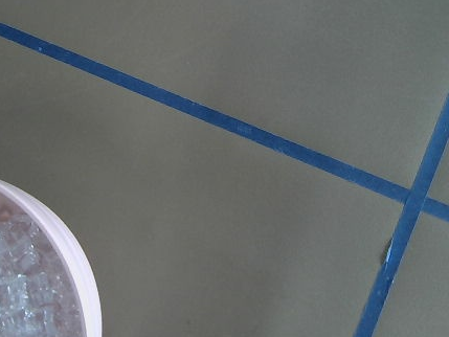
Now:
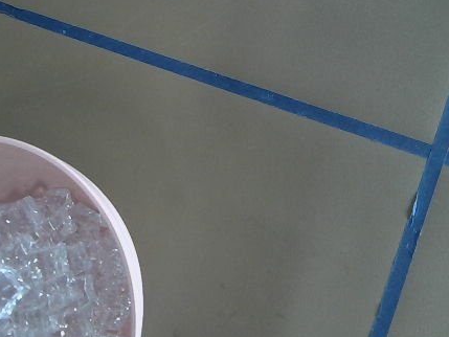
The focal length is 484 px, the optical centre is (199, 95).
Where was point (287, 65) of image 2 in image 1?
[267, 98]
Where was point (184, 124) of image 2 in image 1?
[158, 152]
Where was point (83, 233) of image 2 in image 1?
[45, 264]
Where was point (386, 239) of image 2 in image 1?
[358, 284]
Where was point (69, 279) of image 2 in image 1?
[27, 313]
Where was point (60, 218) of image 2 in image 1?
[22, 247]
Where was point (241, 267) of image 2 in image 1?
[208, 304]
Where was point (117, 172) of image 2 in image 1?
[87, 198]
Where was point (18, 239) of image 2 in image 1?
out of view
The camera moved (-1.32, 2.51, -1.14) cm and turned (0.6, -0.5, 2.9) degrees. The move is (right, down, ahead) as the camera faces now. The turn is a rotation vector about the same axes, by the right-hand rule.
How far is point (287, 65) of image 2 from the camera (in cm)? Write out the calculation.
Match in image 1: (267, 98)
Lens distortion: small
Corrected for the turn = (267, 98) rotated by (-0.6, 0.5, -2.9) degrees = (272, 100)
Disparity in y = 100 − 65 = 35 px
Pixels from centre = 100 − 95 = 5 px
Depth = (focal length × move down − pixels from centre × move ahead) ÷ disparity = (484 × 2.51 − 5 × (-1.14)) ÷ 35 = (1214.84 − (-5.7)) ÷ 35 = 1220.54 ÷ 35 = 34.9 cm
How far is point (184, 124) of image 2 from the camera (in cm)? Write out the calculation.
Match in image 1: (158, 152)
Lens distortion: small
Corrected for the turn = (158, 152) rotated by (-0.6, 0.5, -2.9) degrees = (165, 159)
Disparity in y = 159 − 124 = 35 px
Pixels from centre = 159 − 95 = 64 px
Depth = (focal length × move down − pixels from centre × move ahead) ÷ disparity = (484 × 2.51 − 64 × (-1.14)) ÷ 35 = (1214.84 − (-72.96)) ÷ 35 = 1287.8 ÷ 35 = 36.8 cm
